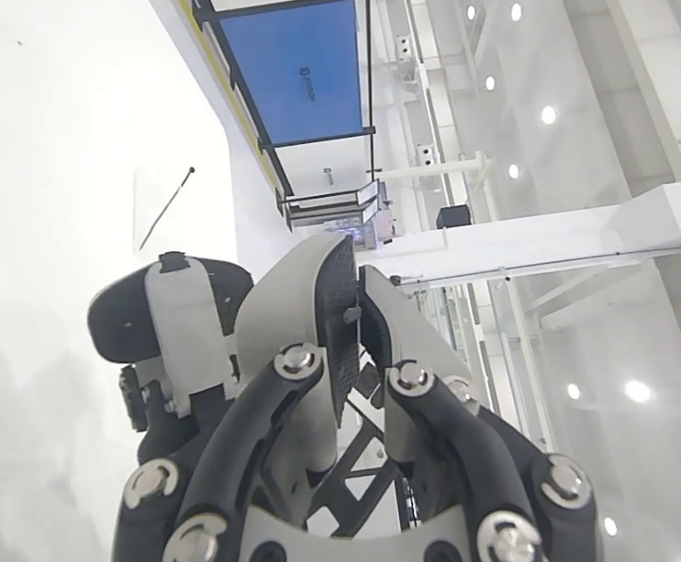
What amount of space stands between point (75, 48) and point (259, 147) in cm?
329.2

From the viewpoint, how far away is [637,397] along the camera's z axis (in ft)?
10.591

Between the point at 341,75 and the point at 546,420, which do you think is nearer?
the point at 341,75

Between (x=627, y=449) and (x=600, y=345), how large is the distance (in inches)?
33.38

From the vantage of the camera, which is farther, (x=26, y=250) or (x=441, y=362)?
(x=26, y=250)

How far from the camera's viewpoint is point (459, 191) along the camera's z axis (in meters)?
5.188

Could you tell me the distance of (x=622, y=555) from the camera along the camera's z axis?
352.2 centimetres

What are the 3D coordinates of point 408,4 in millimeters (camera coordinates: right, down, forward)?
(830, -3351, 4881)

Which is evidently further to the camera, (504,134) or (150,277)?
(504,134)

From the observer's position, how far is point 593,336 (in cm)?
373.9

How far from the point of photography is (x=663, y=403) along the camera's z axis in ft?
9.681

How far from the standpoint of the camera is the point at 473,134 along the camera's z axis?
501.8 cm

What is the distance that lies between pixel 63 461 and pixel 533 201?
4711 millimetres

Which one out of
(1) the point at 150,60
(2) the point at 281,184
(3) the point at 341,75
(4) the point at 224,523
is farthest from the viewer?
(2) the point at 281,184

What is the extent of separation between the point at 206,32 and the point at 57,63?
97.73 inches

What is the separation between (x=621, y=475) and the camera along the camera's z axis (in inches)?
136.69

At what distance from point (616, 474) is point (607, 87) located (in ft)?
10.566

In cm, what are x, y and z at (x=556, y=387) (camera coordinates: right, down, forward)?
(228.9, 112.1, 440.7)

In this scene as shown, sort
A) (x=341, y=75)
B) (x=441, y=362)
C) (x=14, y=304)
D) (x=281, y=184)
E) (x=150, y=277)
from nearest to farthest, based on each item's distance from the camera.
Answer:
(x=441, y=362)
(x=150, y=277)
(x=14, y=304)
(x=341, y=75)
(x=281, y=184)

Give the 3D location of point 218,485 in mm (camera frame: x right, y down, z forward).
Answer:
(-20, 33, 69)

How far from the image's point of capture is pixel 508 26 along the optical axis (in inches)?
165.59

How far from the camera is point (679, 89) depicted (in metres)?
2.505

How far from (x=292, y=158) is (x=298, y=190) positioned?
59.9 centimetres
